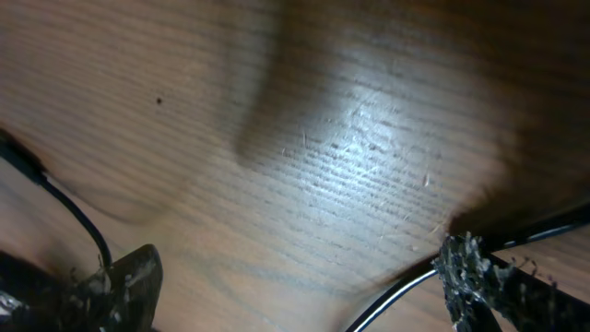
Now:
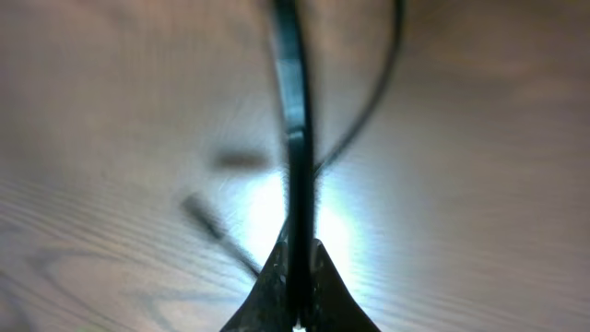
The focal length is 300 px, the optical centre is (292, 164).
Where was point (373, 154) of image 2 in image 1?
out of view
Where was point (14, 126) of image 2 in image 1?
out of view
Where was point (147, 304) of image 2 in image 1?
[207, 267]
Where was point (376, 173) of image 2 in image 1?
out of view
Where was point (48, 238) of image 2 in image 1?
[60, 164]
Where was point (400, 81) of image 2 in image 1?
out of view
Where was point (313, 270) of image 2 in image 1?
on the gripper
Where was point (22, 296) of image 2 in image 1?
[58, 225]
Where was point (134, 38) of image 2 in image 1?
out of view
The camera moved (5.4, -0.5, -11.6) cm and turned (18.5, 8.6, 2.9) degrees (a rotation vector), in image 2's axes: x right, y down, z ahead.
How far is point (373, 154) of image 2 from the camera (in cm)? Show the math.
Match in image 1: out of view, so can't triangulate
Depth by eye: about 17.7 cm
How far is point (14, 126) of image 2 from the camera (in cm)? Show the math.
Match in image 1: out of view, so can't triangulate
Depth by eye: about 23.2 cm
